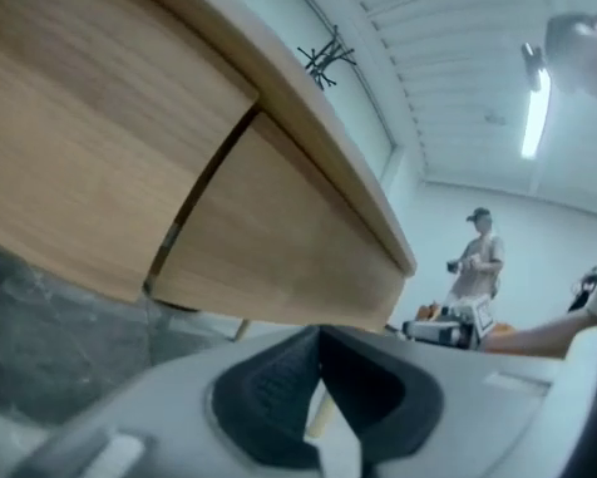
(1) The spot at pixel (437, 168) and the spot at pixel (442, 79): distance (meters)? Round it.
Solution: 1.7 meters
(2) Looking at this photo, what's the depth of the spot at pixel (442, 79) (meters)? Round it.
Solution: 1.4 meters
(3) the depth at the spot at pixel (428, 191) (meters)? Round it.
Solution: 2.9 meters
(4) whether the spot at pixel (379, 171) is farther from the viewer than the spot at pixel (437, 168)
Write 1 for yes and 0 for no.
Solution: 0
